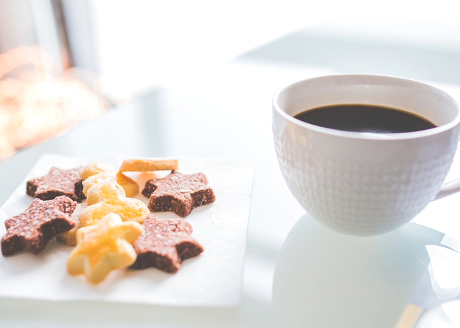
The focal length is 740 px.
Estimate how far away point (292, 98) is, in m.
0.413
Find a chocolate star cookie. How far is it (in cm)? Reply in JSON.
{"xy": [165, 244], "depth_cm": 37.6}
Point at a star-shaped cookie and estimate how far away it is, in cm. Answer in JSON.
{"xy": [104, 248], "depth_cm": 36.7}
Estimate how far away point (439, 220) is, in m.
0.426
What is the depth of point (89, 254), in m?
0.367
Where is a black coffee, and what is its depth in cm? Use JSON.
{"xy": [365, 119], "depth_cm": 40.9}
